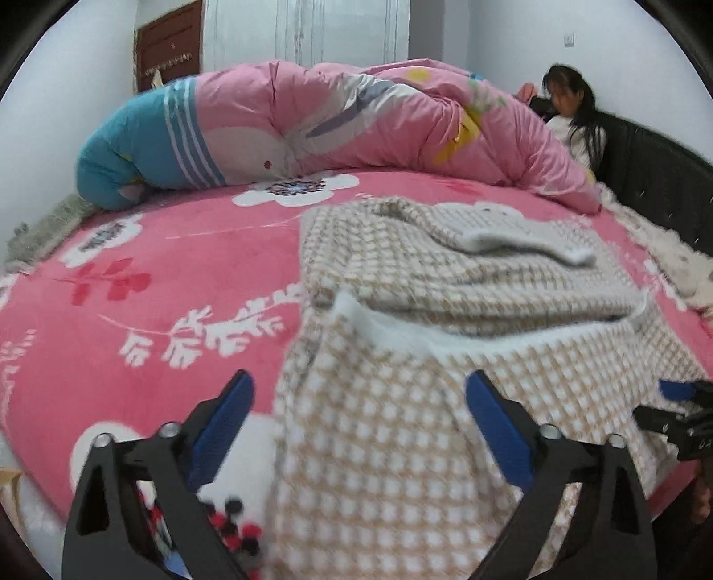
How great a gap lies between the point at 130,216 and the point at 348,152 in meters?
0.527

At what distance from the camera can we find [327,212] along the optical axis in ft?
0.904

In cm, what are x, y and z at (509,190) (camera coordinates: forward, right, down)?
(57.1, 38.2, -27.7)

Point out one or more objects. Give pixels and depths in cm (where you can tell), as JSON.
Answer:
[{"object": "white fluffy blanket", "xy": [669, 254]}, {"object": "person", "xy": [575, 116]}, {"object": "sweater", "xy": [445, 357], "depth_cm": 16.2}, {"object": "dark headboard", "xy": [659, 178]}, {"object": "pink bedspread", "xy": [133, 290], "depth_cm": 23.6}]

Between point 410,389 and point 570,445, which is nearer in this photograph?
point 570,445

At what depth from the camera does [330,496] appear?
0.106 m

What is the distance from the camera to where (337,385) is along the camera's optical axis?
143 millimetres

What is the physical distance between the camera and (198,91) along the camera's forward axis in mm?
357

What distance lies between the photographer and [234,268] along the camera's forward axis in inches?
10.49

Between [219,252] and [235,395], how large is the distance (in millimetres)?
258

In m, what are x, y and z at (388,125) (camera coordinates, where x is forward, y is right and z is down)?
(0.513, 0.070, -0.386)

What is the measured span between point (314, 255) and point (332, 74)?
50.2 centimetres

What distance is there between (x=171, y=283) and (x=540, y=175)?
80.5 centimetres

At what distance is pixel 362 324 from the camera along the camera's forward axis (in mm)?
171

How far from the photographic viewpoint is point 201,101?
0.367 m

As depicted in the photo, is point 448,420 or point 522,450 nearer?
point 522,450

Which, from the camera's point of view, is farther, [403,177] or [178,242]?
[403,177]

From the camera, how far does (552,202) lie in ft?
1.821
